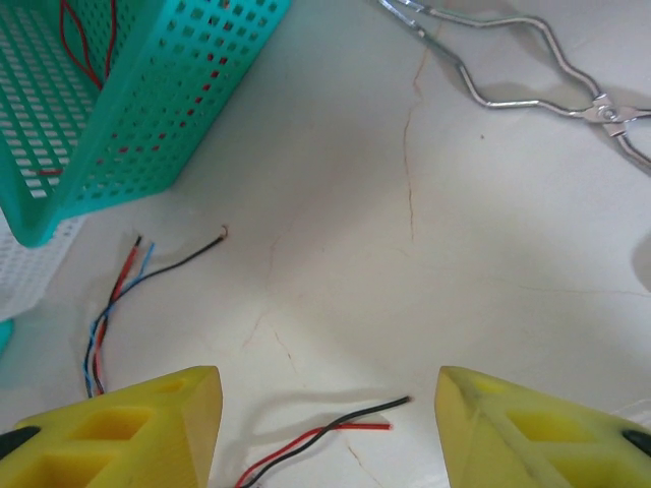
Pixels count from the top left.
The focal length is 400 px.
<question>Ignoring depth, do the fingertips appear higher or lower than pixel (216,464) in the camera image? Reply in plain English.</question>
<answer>The fingertips are higher in the camera image.</answer>
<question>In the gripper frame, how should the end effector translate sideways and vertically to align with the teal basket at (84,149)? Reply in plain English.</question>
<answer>Move the gripper 0.132 meters left and 0.021 meters up.</answer>
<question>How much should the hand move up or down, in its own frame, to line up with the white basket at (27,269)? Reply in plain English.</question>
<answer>Move 0.126 meters down.</answer>
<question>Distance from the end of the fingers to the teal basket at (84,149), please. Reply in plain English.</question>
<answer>Approximately 0.197 meters.</answer>
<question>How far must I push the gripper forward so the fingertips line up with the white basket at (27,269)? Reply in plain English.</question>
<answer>Approx. 0.266 meters.</answer>
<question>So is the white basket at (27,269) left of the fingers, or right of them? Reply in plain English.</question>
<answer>Going by the photo, left.</answer>
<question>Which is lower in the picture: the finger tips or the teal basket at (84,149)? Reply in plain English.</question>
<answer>The finger tips are lower in the picture.</answer>
